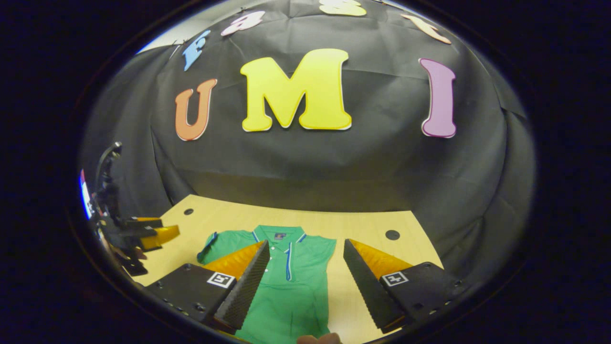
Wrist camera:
From where the camera is, is the spot at (308, 249) the more distant one compared to the spot at (289, 217)? Return a boolean. -> False
Report the depth value at the spot at (277, 166). Answer in millimetres. Digits only. -> 495
Along the viewing direction, how far away is the spot at (243, 205)? Answer in millimetres. Digits only. -> 631
Work out how far the spot at (277, 166) is from the spot at (308, 249). Answer in millimetres. Digits only. -> 312
